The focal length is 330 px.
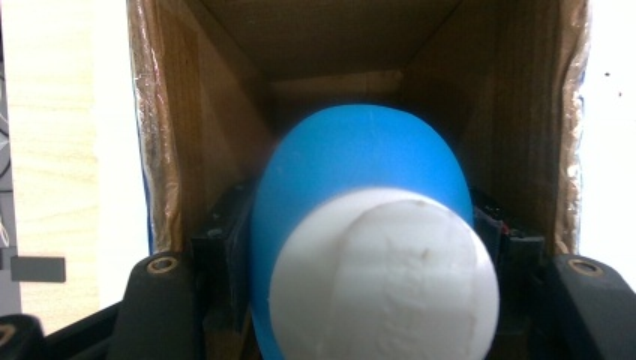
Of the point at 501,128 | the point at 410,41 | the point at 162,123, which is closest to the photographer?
the point at 162,123

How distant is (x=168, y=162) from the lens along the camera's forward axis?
76 millimetres

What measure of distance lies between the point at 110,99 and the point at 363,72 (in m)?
0.194

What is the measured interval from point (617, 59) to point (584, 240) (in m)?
0.130

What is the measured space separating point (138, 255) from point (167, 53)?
0.761 feet

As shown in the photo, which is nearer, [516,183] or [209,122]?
[516,183]

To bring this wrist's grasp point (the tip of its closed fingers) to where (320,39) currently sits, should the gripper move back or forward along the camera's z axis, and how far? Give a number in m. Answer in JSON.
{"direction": "forward", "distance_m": 0.040}

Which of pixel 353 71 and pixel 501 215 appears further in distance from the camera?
pixel 353 71

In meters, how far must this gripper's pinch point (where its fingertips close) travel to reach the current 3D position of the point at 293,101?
0.140

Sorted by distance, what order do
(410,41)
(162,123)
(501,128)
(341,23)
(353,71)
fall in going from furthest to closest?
(353,71), (410,41), (341,23), (501,128), (162,123)

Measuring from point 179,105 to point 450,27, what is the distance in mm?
115

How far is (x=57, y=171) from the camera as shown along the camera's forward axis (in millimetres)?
264

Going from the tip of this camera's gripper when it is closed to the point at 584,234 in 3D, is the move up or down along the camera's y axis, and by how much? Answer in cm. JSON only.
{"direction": "down", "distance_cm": 3.2}

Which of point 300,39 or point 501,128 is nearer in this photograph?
point 501,128

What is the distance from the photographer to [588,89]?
22.8cm

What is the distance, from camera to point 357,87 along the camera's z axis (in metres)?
0.231

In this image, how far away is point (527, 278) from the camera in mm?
70

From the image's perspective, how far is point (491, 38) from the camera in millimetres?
103

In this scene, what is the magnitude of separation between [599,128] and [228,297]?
277mm

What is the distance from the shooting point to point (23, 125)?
26.3 cm

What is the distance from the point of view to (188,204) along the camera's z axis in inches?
2.81

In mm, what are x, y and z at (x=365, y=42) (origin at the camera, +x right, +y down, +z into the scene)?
(24, -69, 164)

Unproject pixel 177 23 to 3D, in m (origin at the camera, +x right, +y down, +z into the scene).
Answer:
(-0.037, -0.041, 0.084)

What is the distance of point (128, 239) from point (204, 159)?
0.217 m

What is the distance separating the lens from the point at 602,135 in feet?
0.753

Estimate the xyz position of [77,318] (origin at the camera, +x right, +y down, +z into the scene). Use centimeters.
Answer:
(-20.3, 11.6, 27.2)

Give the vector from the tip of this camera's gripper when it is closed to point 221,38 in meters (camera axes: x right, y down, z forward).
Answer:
(-0.045, -0.060, 0.006)
